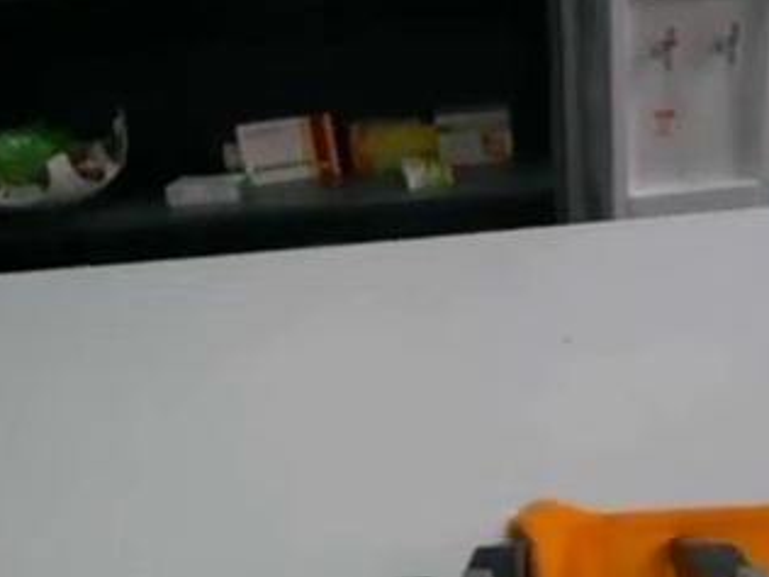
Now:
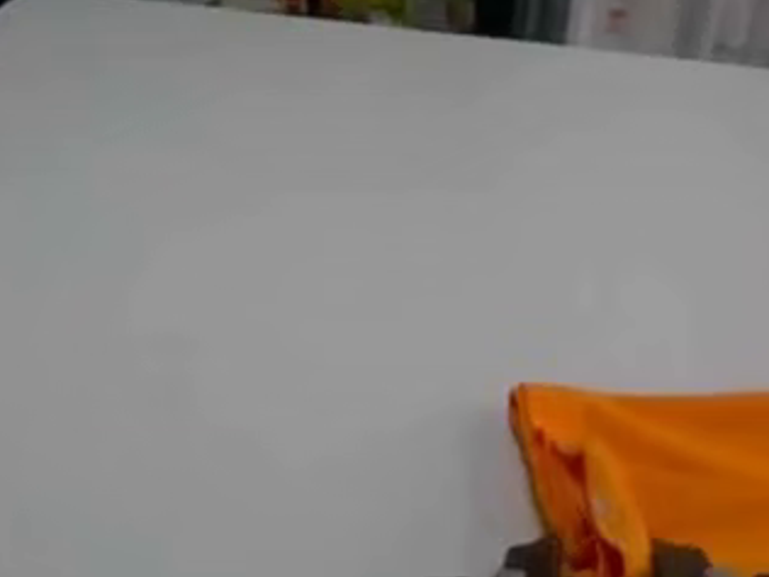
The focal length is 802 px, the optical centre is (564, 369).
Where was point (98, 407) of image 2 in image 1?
out of view
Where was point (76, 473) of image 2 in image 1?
out of view
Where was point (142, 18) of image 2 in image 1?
[30, 302]
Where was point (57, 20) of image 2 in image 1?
out of view
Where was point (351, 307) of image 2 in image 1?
out of view
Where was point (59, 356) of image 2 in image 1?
out of view
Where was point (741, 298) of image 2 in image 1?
out of view
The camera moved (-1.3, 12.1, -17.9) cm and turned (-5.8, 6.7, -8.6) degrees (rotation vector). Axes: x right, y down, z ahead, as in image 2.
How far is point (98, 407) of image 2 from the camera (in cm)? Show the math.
In image 1: out of view, so can't triangulate
Depth by eye ≈ 25.2 cm
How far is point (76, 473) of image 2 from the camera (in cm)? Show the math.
In image 1: out of view, so can't triangulate
Depth by eye ≈ 23.1 cm
